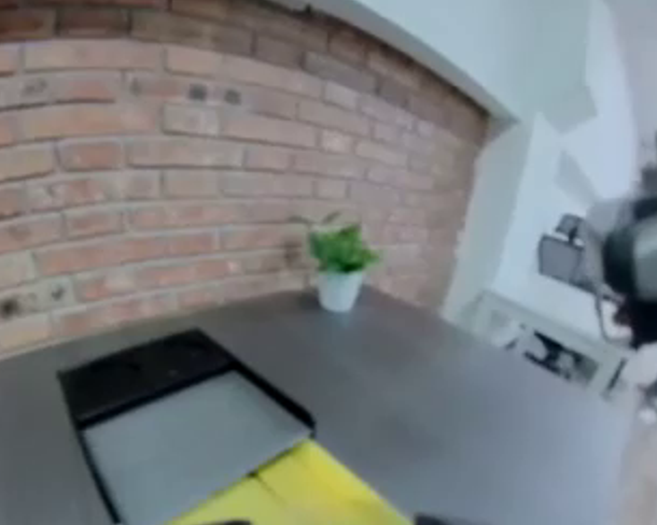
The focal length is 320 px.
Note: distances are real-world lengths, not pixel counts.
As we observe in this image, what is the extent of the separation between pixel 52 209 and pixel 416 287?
3.712 ft

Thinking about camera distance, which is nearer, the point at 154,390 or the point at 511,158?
the point at 154,390

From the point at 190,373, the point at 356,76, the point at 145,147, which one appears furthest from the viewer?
the point at 356,76

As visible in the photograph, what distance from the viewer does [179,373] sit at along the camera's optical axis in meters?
0.337

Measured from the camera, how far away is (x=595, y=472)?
0.320 metres

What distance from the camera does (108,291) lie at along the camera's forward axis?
0.557 m

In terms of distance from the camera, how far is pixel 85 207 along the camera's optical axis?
50.8 centimetres

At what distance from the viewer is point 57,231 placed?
481 mm

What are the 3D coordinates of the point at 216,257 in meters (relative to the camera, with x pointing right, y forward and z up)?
(-0.241, 0.696, 0.018)

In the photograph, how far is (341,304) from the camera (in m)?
0.759

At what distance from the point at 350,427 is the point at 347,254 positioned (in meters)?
0.416

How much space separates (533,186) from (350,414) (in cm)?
128.5

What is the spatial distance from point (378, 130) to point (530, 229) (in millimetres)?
893

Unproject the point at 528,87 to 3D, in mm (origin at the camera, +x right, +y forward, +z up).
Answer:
(730, 1121, 703)

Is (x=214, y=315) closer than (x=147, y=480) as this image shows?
No

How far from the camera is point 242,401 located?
1.061 feet

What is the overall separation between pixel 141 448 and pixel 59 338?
426 mm

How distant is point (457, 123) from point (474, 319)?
73.9cm

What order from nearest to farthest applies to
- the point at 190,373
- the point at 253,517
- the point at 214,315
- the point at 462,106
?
the point at 253,517
the point at 190,373
the point at 214,315
the point at 462,106

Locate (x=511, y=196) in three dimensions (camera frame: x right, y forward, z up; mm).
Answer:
(695, 1202, 282)

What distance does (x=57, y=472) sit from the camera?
0.796ft

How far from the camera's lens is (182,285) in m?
0.654

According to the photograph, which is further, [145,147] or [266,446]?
[145,147]
